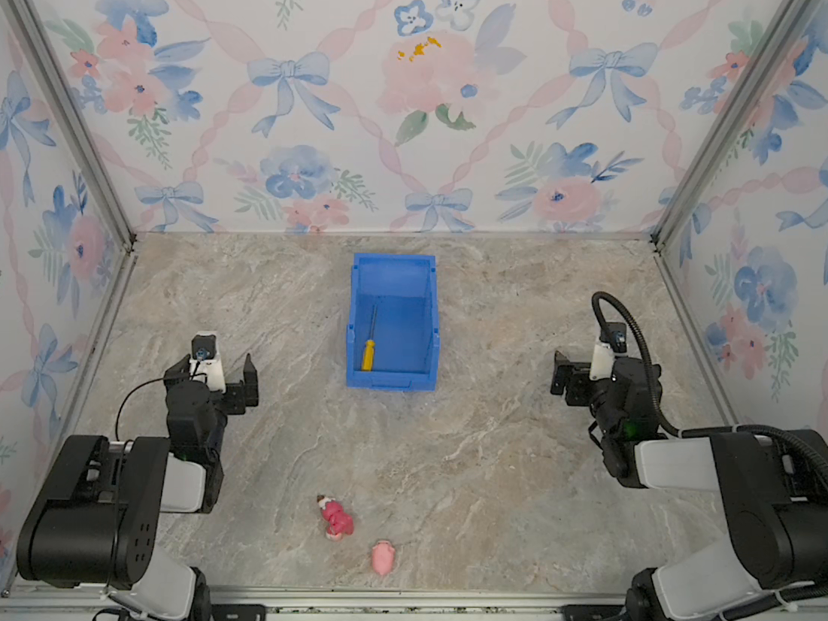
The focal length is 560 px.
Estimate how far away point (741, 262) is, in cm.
101.5
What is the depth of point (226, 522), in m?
0.852
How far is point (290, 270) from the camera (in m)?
1.167
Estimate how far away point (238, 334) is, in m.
1.070
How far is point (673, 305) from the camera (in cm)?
111.8
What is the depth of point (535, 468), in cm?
90.2
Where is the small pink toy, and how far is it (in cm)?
(383, 555), 80.5 cm
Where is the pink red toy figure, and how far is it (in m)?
(338, 523), 0.819 m
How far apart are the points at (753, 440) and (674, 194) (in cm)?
80.1
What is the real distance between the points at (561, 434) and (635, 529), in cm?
17.0
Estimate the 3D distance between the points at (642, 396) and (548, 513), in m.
0.261
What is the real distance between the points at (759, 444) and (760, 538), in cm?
10.3
